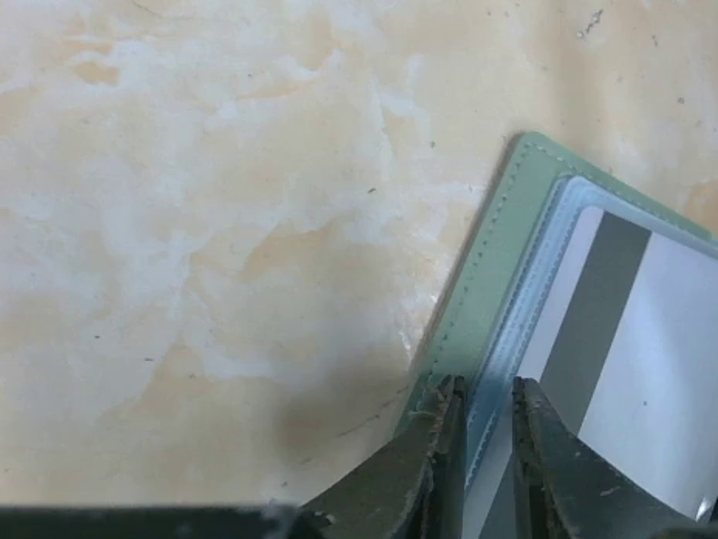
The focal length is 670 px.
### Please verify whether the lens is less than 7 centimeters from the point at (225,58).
no

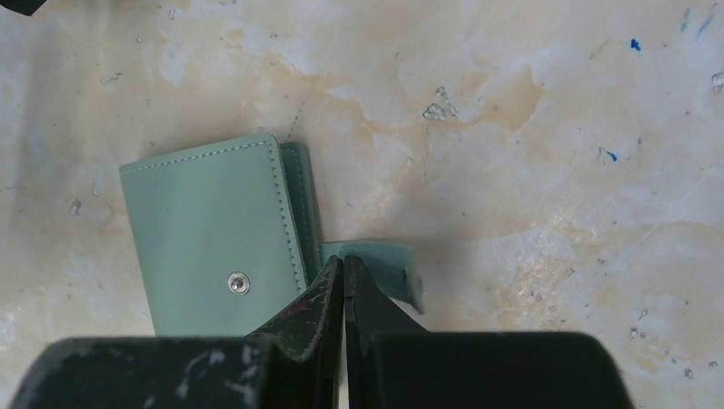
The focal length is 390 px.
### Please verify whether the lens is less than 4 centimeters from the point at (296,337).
no

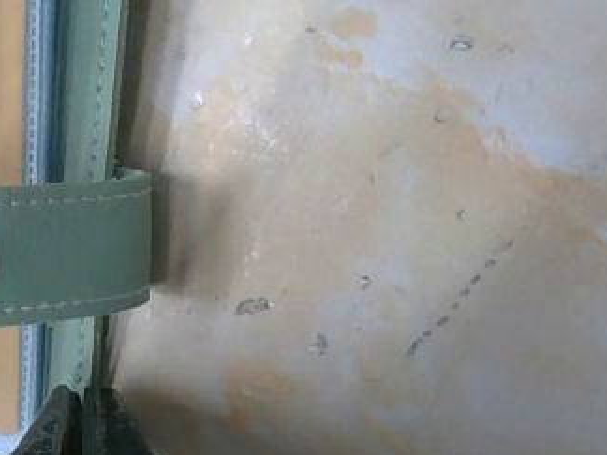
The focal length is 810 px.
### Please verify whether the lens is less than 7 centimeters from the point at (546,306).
no

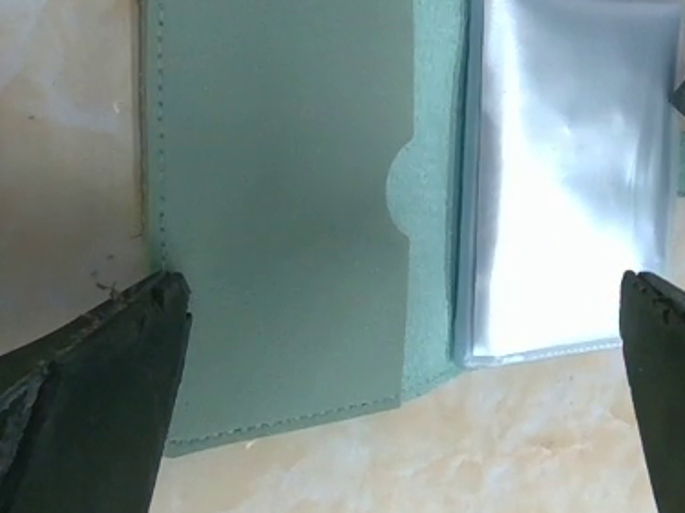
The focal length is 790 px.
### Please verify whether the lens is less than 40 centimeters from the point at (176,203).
yes

